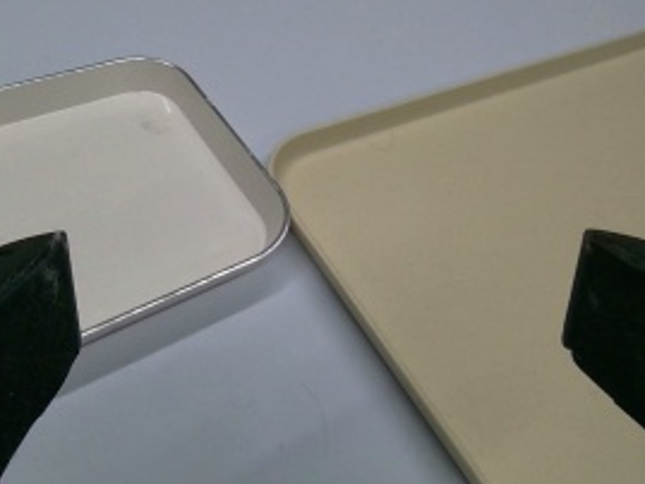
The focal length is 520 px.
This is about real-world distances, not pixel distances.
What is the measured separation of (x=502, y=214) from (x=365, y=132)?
0.279 ft

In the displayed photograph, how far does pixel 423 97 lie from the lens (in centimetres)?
30.7

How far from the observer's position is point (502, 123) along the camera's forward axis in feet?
1.059

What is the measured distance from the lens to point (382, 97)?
12.74 inches

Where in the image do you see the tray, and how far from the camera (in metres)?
(557,166), 0.307 metres

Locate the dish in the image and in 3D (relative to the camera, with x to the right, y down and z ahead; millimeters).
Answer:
(77,188), at (-117, -26, 240)

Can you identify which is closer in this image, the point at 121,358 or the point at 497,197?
the point at 121,358

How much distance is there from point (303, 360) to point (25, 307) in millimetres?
145

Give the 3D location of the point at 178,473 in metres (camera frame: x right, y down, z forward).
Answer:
(-0.050, 0.080, 0.174)

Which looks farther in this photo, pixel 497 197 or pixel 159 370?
pixel 497 197

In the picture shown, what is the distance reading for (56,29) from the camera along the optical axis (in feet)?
1.026

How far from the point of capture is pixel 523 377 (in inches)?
8.65

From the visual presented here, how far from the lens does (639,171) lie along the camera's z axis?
31.8 cm

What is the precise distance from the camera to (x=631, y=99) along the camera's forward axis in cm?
36.5

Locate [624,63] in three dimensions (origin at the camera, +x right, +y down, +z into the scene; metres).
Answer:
(0.218, -0.130, 0.392)

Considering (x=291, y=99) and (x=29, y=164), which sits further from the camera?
(x=291, y=99)

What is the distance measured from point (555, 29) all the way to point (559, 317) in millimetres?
270

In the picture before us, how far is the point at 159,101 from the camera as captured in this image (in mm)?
287

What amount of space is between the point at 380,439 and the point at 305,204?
0.114 m
